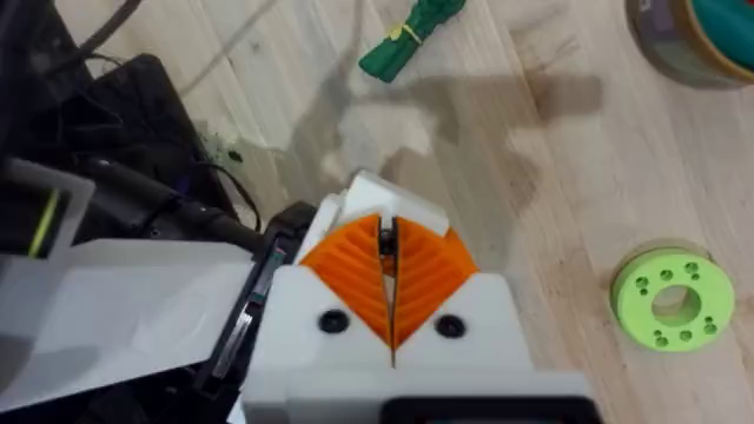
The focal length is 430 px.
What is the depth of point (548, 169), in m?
0.36
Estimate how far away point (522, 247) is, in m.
0.38
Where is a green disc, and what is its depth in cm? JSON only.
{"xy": [676, 328], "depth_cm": 35.9}
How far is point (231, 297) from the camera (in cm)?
20.1
